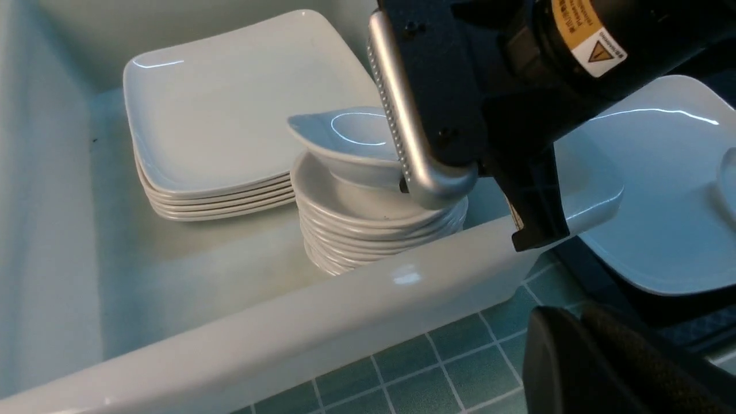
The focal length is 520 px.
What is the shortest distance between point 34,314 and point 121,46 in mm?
390

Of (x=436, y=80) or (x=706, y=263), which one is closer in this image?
(x=436, y=80)

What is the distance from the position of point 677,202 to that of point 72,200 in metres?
0.57

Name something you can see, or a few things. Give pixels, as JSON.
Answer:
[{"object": "dish", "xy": [345, 129]}, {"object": "spoon", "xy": [726, 177]}]

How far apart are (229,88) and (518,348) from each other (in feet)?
1.27

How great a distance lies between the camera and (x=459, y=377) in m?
0.40

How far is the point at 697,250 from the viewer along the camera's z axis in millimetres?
450

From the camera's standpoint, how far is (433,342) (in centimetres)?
41.8

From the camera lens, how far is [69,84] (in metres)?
0.60

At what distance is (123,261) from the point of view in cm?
48.0

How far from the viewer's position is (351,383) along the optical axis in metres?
0.40

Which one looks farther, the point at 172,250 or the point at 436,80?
the point at 172,250

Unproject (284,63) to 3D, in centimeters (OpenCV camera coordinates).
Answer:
(-9.5, -16.8, 58.1)

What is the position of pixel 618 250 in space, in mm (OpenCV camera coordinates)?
(215, 32, 453)

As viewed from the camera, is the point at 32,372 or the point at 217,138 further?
the point at 217,138

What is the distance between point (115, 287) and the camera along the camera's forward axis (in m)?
0.46

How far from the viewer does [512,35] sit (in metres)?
0.20

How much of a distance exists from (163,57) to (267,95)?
0.13 m
